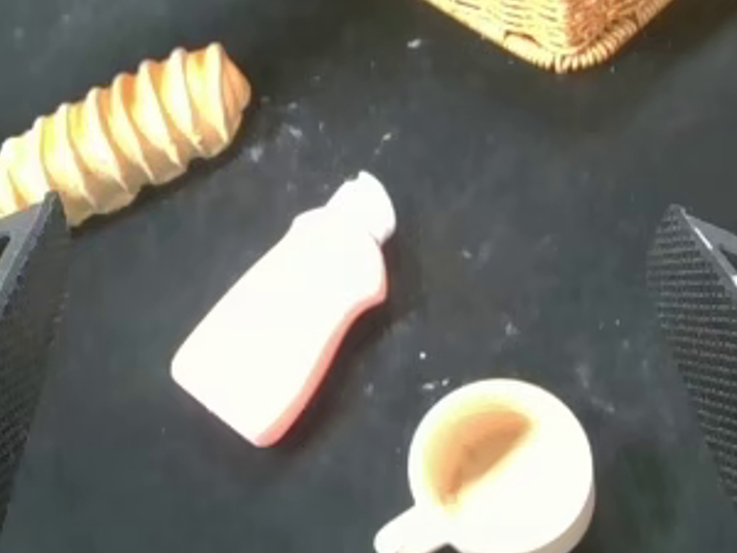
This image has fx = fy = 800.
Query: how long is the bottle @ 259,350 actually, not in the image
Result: 11.2 cm
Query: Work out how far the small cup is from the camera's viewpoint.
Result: 28.3 cm
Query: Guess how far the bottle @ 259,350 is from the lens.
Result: 31.0 cm
